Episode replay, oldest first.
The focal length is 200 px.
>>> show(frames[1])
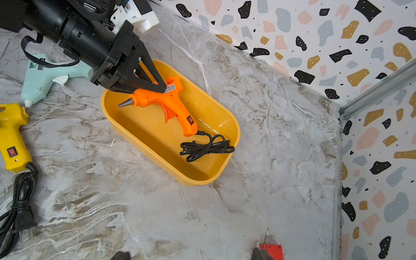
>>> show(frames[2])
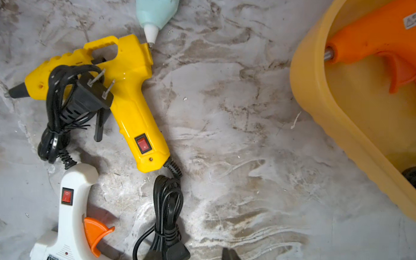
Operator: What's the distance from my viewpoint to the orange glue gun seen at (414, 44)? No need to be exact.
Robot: That's 19 cm.
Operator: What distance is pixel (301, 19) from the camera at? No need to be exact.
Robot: 20 cm from the camera.
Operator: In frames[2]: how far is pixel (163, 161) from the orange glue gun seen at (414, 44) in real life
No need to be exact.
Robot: Close to 23 cm.
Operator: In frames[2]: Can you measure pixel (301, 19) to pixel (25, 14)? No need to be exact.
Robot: Straight line: 26 cm.
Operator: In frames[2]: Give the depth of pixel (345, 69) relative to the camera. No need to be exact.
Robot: 21 cm from the camera.
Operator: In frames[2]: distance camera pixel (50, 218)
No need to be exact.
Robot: About 20 cm from the camera.
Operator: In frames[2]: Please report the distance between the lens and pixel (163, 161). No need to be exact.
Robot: 18 cm.
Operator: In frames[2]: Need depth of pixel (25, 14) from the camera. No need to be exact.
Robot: I'd estimate 18 cm.
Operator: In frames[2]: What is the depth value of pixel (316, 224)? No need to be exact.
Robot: The camera is 22 cm from pixel (316, 224).
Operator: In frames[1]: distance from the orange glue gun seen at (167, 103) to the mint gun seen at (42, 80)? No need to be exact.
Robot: About 24 cm.
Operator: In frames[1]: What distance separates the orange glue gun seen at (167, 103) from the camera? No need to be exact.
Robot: 36 cm.
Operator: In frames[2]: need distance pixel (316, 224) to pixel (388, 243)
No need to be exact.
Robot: It's about 8 cm.
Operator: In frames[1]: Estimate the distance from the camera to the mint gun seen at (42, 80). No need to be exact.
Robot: The depth is 36 cm.
